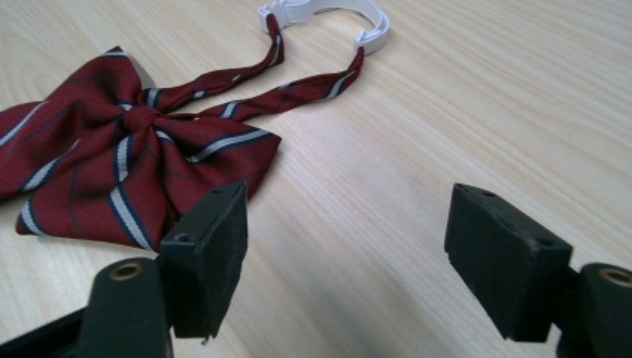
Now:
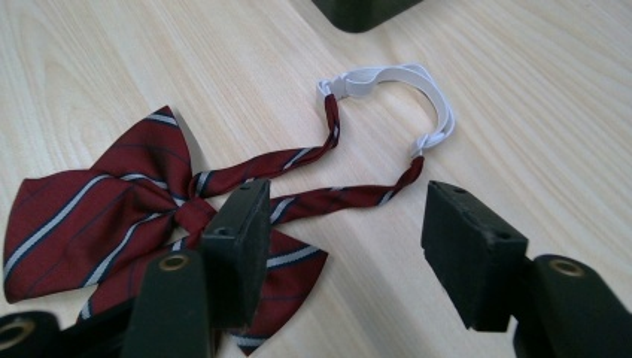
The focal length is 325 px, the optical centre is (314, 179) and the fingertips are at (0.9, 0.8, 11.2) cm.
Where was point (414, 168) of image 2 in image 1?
[357, 56]
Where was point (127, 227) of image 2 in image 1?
[74, 139]
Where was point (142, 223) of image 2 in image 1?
[90, 133]
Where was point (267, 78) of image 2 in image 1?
[215, 22]
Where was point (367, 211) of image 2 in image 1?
[318, 105]
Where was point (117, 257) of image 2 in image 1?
[60, 161]
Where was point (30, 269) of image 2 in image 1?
out of view
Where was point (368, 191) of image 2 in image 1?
[317, 84]
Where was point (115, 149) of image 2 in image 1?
[66, 84]
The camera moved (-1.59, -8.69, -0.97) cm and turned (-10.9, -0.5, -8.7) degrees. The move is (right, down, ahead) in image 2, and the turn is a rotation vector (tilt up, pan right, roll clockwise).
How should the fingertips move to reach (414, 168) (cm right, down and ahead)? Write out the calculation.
In image 1: (357, 56)
Lens distortion: small
Corrected for the turn = (357, 56) rotated by (10.9, 0.5, 8.7) degrees = (389, -12)
Parallax in y = -12 - 168 = -180 px
Pixels from centre = -12 - 179 = -191 px
Depth = (focal length × move down - pixels from centre × move ahead) / parallax = (325 × (-8.69) - (-191) × (-0.97)) / (-180) = (-2824.25 - 185.27) / (-180) = -3009.52 / (-180) = 16.7 cm
Right of the camera = (x - centre x) × depth / focal length = (414 - 314) × 16.7 / 325 = 5.1 cm
Down from the camera = (y - centre y) × depth / focal length = (168 - 179) × 16.7 / 325 = -0.6 cm
From the fingertips = (right, down, depth) - fingertips = (5.1, -0.6, 16.7) - (0.9, 0.8, 11.2) = (4.2, -1.4, 5.5) cm
Is that point where the fingertips would close? no
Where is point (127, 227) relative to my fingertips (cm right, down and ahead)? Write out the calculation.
In image 1: (74, 139)
Lens distortion: small
Corrected for the turn = (74, 139) rotated by (10.9, 0.5, 8.7) degrees = (80, 36)
Parallax in y = 36 - 227 = -191 px
Pixels from centre = 36 - 179 = -143 px
Depth = (focal length × move down - pixels from centre × move ahead) / parallax = (325 × (-8.69) - (-143) × (-0.97)) / (-191) = (-2824.25 - 138.71) / (-191) = -2962.96 / (-191) = 15.5 cm
Right of the camera = (x - centre x) × depth / focal length = (127 - 314) × 15.5 / 325 = -8.9 cm
Down from the camera = (y - centre y) × depth / focal length = (227 - 179) × 15.5 / 325 = 2.3 cm
From the fingertips = (right, down, depth) - fingertips = (-8.9, 2.3, 15.5) - (0.9, 0.8, 11.2) = (-9.8, 1.5, 4.3) cm
Is that point where the fingertips would close? no
